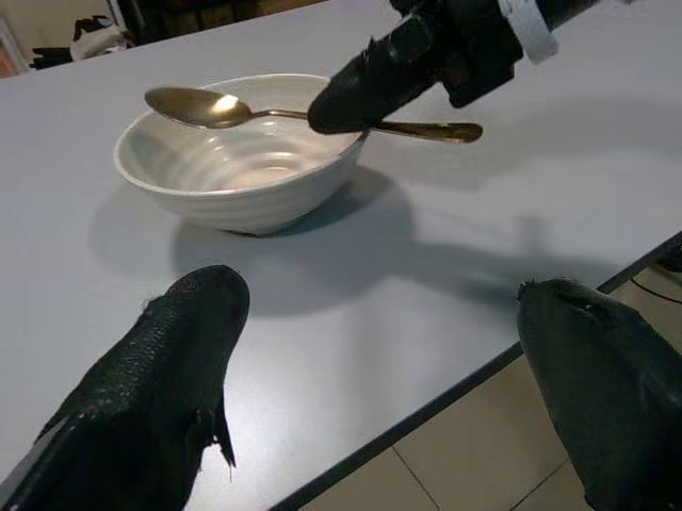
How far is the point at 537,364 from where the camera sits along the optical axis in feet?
0.30

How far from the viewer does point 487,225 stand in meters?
0.26

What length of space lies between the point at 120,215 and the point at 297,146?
0.13 meters

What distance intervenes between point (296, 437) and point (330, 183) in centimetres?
12.6

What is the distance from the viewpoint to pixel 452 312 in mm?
217

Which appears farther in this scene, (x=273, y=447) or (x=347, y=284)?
(x=347, y=284)

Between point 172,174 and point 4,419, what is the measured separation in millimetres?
159

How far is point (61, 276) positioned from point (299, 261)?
147 millimetres

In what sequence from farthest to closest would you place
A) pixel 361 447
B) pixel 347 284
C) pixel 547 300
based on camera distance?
pixel 347 284 > pixel 361 447 > pixel 547 300

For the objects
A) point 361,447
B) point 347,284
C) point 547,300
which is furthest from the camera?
point 347,284

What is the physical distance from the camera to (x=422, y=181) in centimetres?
29.9

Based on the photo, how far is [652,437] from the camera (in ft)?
0.20

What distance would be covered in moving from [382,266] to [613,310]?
0.561ft

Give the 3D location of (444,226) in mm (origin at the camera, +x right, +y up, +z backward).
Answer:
(61, 18, -265)

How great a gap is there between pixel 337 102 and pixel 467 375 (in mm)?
135

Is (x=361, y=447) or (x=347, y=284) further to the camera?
(x=347, y=284)

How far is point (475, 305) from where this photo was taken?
0.22 metres

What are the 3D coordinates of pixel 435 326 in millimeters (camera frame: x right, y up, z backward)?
(44, -34, -212)

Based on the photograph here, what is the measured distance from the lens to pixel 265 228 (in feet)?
0.81

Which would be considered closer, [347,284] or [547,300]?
[547,300]

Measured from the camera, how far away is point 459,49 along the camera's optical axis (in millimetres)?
161

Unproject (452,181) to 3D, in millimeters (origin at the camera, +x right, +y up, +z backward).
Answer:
(73, 51, -297)

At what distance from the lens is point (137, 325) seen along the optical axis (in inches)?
2.79
